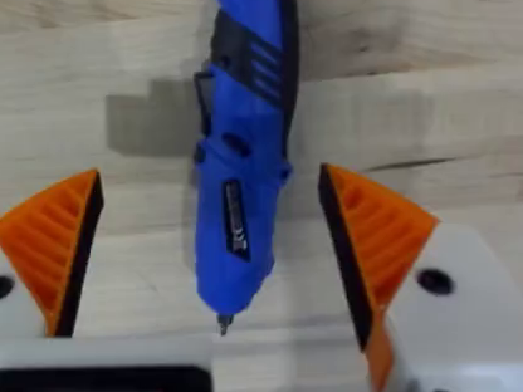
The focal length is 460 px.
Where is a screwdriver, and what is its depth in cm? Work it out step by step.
Position in the image: (243, 156)
Opposite edges: (197, 146), (287, 150)
Apparent size = sqrt((287 - 197)**2 + (150 - 146)**2) = 90 px
Physical size ~ 5.0 cm
Distance = focal length * physical size / apparent size = 460 * 5.0 / 90 = 25.6 cm
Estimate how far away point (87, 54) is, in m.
0.270
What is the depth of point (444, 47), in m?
0.265
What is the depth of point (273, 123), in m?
0.244
